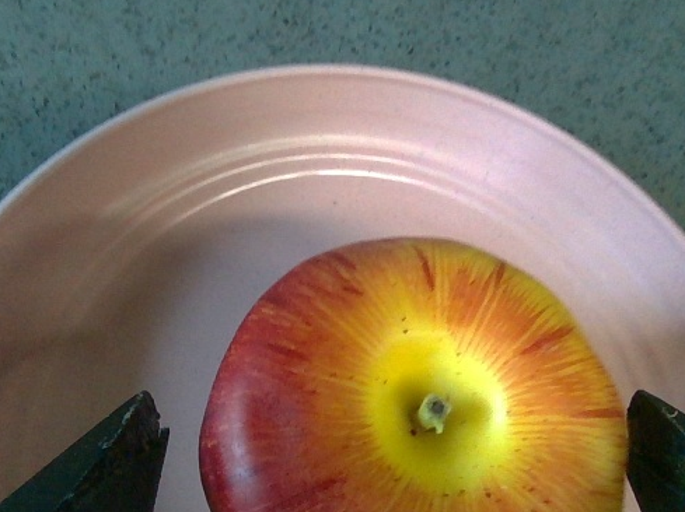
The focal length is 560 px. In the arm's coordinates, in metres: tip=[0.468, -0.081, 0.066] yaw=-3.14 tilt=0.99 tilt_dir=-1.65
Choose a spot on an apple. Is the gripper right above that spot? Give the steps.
Apple: at (412, 427)
Where the gripper would land: (382, 399)
Error right in the picture ≈ -0.001 m
Error up in the picture ≈ -0.010 m
Picture right, in the arm's axes = (cos(yaw), sin(yaw)) = (cos(-3.14), sin(-3.14)) = (-1.000, -0.002)
Picture up, in the arm's axes = (-sin(yaw), cos(yaw)) = (0.002, -1.000)
Move = error right * picture right + error up * picture up = -0.001 * (-1.000, -0.002) + (-0.010) * (0.002, -1.000) = (0.001, 0.010) m
Target = tip + move = (0.468, -0.081) + (0.001, 0.010) = (0.469, -0.071) m
Length of the move = sqrt(0.001^2 + 0.010^2) = 0.010 m
Lined up (within 0.02 m)? 0.010 < 0.02, so yes
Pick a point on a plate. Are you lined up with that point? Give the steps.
Plate: at (95, 246)
Where the gripper would land: (382, 399)
Error right in the picture ≈ -0.064 m
Error up in the picture ≈ 0.041 m
Picture right, in the arm's axes = (cos(yaw), sin(yaw)) = (cos(-3.14), sin(-3.14)) = (-1.000, -0.002)
Picture up, in the arm's axes = (-sin(yaw), cos(yaw)) = (0.002, -1.000)
Move = error right * picture right + error up * picture up = -0.064 * (-1.000, -0.002) + 0.041 * (0.002, -1.000) = (0.064, -0.041) m
Target = tip + move = (0.468, -0.081) + (0.064, -0.041) = (0.532, -0.122) m
Length of the move = sqrt(0.064^2 + (-0.041)^2) = 0.076 m
Lined up (within 0.02 m)? 0.076 >= 0.02, so no
